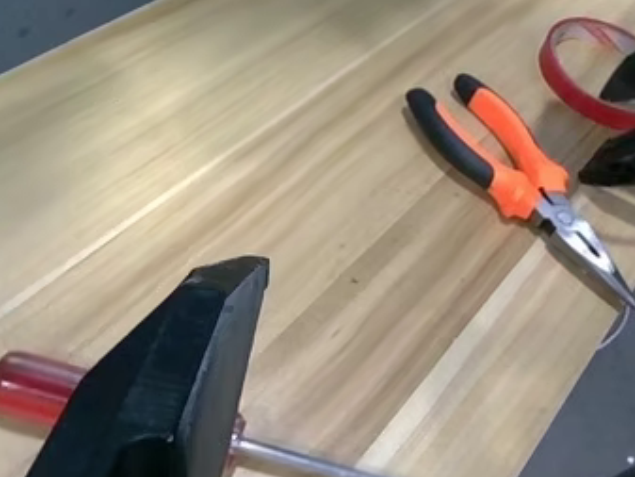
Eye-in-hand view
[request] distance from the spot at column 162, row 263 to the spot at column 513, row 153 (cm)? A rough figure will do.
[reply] 19 cm.
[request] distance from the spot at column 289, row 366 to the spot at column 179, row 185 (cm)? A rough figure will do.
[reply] 10 cm.
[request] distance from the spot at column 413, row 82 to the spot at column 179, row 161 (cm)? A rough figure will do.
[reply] 14 cm.
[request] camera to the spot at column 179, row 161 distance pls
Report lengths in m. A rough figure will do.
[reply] 0.36 m.
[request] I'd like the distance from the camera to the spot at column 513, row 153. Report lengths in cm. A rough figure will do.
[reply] 40 cm.
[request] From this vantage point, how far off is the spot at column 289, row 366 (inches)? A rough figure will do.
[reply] 12 in.
